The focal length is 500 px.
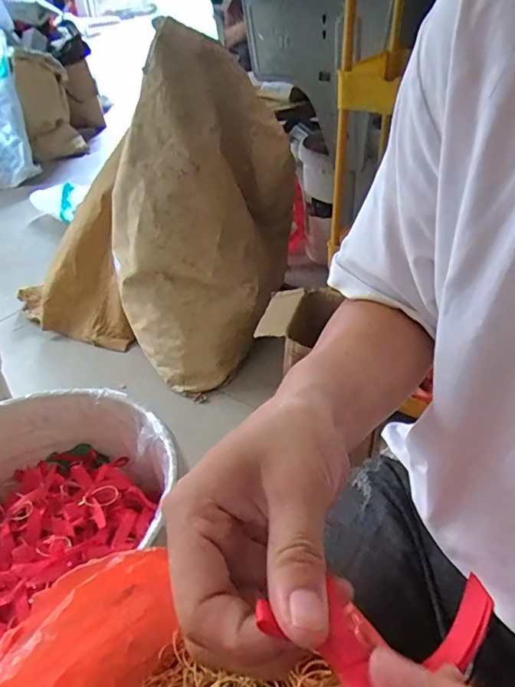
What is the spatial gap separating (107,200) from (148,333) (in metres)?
0.39

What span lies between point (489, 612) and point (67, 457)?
1.693 feet

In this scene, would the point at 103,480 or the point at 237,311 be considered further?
the point at 237,311

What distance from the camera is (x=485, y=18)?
0.693 feet

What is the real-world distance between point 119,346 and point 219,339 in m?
0.30

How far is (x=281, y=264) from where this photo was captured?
1.19 meters

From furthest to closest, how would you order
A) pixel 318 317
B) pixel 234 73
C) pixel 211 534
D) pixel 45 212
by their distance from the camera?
1. pixel 45 212
2. pixel 234 73
3. pixel 318 317
4. pixel 211 534

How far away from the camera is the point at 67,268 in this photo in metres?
1.27

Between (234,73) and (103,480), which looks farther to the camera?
(234,73)

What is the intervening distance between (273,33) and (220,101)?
230 millimetres

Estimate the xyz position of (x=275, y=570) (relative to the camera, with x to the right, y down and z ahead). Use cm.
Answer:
(0.6, 7.6, 16.6)

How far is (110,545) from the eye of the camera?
1.715 feet

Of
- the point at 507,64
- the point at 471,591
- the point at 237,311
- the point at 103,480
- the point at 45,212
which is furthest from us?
the point at 45,212

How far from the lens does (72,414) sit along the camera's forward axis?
60.4cm

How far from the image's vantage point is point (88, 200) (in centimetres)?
126.4

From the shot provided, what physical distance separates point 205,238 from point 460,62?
2.597 ft

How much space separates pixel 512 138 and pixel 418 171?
0.183 ft

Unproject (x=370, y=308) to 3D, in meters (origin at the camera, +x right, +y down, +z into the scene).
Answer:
(0.078, -0.024, 0.342)

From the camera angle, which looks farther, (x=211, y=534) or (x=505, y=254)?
(x=505, y=254)

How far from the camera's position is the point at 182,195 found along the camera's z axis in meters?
0.93

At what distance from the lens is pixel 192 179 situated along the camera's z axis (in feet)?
3.01

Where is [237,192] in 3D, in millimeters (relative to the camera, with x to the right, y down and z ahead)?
(-38, -296, 977)

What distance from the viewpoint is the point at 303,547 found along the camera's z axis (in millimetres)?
169
